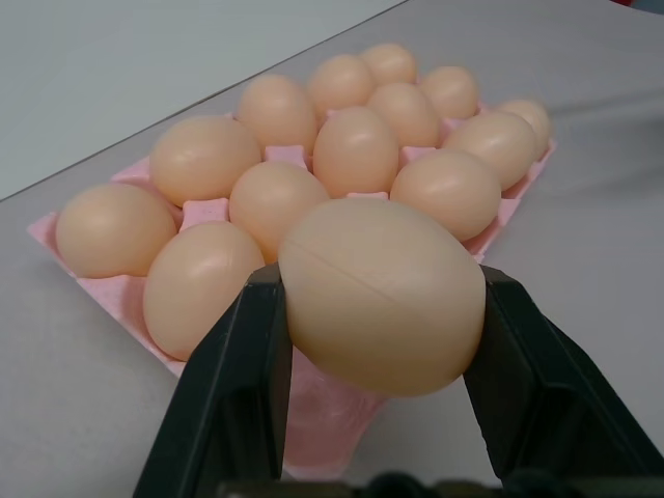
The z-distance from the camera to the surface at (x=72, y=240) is 0.13 m.
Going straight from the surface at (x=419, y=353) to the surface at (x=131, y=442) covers 0.10 m.
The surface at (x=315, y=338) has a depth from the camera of 0.08 m.
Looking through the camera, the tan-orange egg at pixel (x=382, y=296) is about 0.07 m away.
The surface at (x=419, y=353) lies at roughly 0.07 m from the camera.
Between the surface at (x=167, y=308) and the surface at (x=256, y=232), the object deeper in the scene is the surface at (x=256, y=232).
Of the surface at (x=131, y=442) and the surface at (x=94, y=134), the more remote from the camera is the surface at (x=94, y=134).
